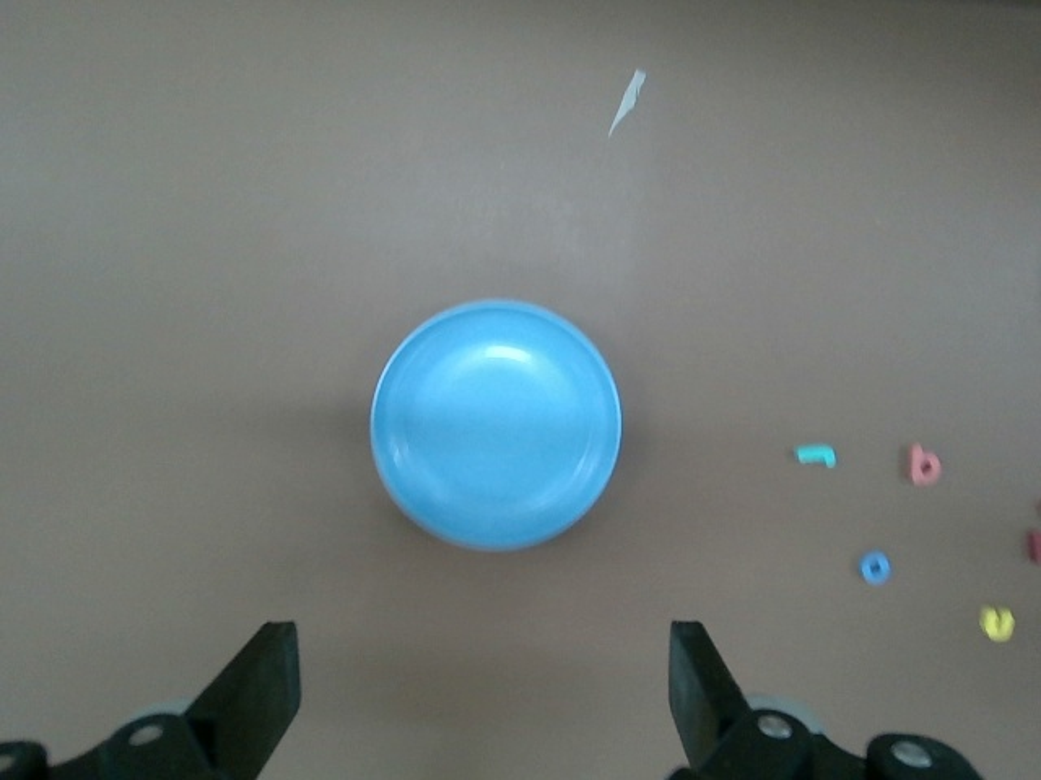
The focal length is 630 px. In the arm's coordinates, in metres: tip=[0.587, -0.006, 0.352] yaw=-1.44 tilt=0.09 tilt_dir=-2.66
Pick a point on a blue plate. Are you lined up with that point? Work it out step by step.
Blue plate: at (496, 423)
Going straight down, the gripper lands at: (498, 398)
Error right in the picture: about -0.002 m
Error up in the picture: about -0.020 m
Picture right, in the arm's axes = (cos(yaw), sin(yaw)) = (cos(-1.44), sin(-1.44)) = (0.130, -0.991)
Picture up, in the arm's axes = (-sin(yaw), cos(yaw)) = (0.991, 0.130)
Move = error right * picture right + error up * picture up = -0.002 * (0.130, -0.991) + (-0.020) * (0.991, 0.130) = (-0.020, -0.001) m
New position = tip + move = (0.587, -0.006) + (-0.020, -0.001) = (0.567, -0.007) m
Distance to move = sqrt((-0.020)^2 + (-0.001)^2) = 0.02002 m
Lined up (within 0.02 m)? 0.02002 >= 0.02, so no
